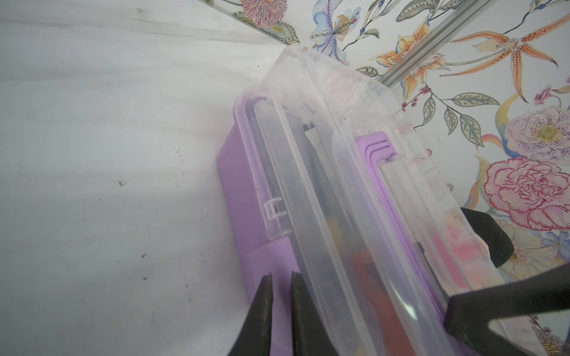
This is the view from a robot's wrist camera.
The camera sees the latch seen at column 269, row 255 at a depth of 115 millimetres.
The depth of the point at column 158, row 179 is 161 millimetres.
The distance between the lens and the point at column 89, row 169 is 138 millimetres.
